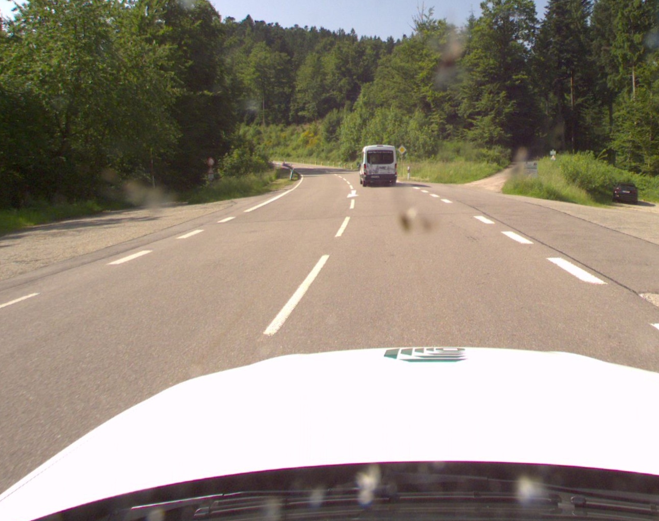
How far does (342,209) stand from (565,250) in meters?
9.19

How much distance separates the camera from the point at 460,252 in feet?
26.3

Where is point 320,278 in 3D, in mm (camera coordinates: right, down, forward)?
(-64, 212, 6780)

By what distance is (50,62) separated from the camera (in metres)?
28.8

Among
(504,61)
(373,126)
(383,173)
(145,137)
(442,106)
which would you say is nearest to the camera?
(383,173)

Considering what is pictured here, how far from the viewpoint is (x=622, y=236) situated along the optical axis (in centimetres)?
957

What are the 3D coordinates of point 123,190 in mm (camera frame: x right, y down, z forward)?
(-14085, -5105, 37805)

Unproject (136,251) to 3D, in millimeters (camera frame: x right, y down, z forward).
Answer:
(-3601, -257, 10602)

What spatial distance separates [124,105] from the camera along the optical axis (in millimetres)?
31613

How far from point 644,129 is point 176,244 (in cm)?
4855

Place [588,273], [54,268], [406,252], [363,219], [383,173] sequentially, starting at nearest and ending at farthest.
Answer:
[588,273]
[406,252]
[54,268]
[363,219]
[383,173]

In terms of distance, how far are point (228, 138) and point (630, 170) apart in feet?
173

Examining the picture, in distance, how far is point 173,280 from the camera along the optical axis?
7.46 metres

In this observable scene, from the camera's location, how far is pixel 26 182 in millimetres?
31724

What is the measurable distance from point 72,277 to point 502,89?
57.8 m

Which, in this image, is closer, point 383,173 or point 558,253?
point 558,253

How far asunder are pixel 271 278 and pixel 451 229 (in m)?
5.12

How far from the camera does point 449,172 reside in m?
40.7

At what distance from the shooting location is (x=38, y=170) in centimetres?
3220

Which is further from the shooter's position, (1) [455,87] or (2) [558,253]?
(1) [455,87]

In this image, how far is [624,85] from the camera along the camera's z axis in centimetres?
4579

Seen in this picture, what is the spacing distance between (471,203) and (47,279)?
1266 cm

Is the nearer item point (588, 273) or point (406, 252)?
point (588, 273)
